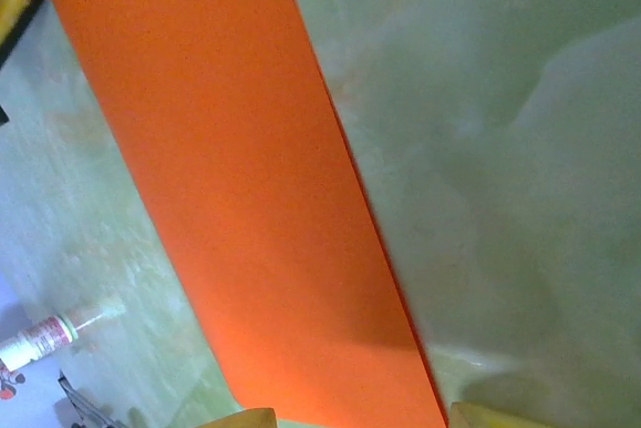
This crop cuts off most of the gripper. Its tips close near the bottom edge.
Query: move needed by the fingertips to reach the thin orange-red paper sheet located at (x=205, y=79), gripper frame
Result: Left: 37 millimetres, up: 68 millimetres and forward: 41 millimetres.
Query: How far must I push the gripper forward so the fingertips line up with the bottle?
Result: Approximately 247 millimetres.
Query: Align with the bottle: left or right?
Result: Left.
